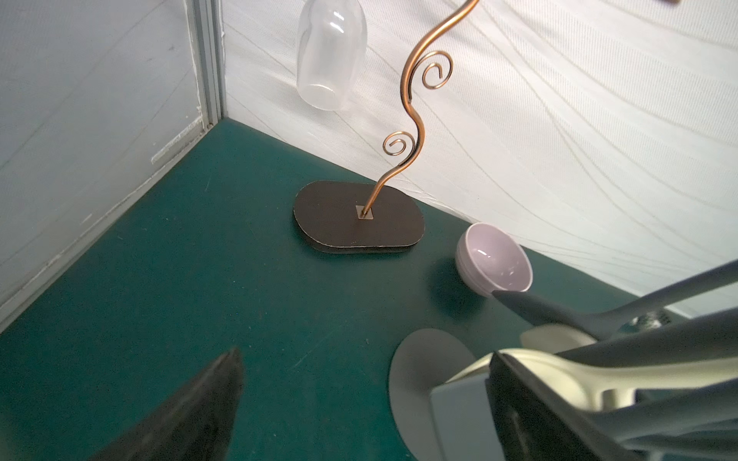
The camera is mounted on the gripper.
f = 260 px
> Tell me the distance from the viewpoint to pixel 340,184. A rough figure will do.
42cm
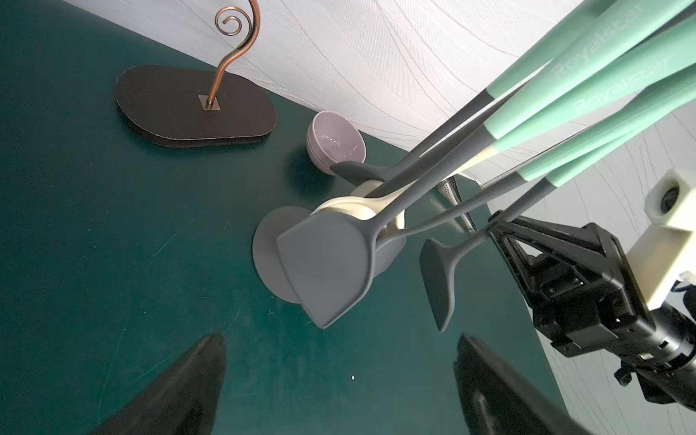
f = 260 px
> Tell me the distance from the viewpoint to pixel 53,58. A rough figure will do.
29cm
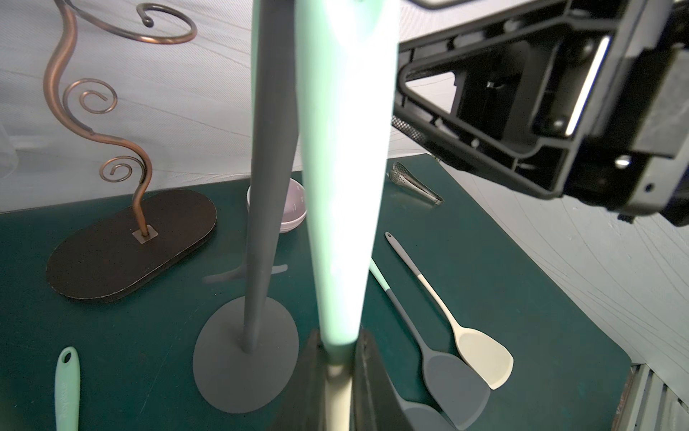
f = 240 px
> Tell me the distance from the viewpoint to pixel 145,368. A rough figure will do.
30cm
